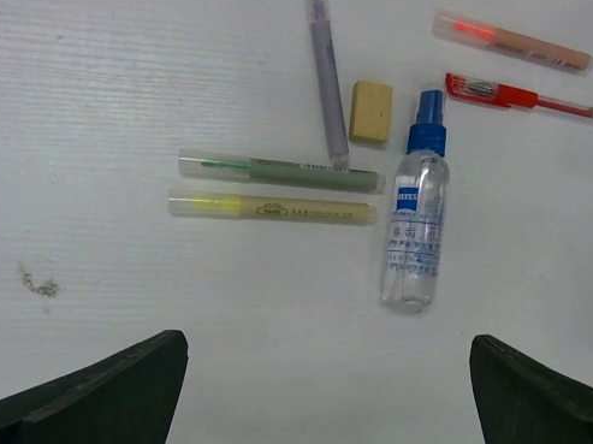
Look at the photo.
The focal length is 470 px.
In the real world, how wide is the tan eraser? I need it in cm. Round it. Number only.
2
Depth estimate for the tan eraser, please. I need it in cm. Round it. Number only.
27
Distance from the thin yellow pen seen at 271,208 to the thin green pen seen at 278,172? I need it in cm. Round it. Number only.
2
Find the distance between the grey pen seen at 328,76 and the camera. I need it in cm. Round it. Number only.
27
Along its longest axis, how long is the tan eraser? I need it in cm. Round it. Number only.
4
